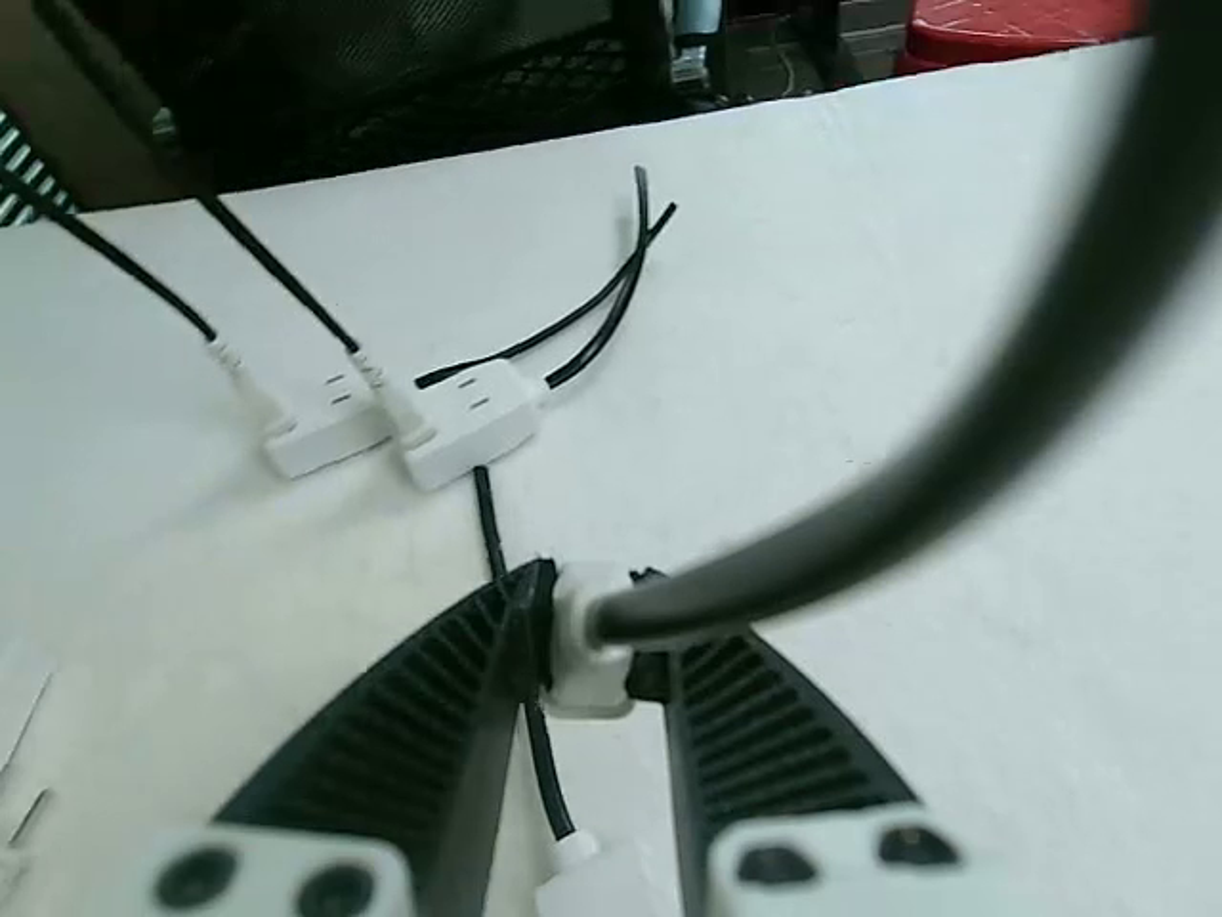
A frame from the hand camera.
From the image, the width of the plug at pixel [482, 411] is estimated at 31 mm.
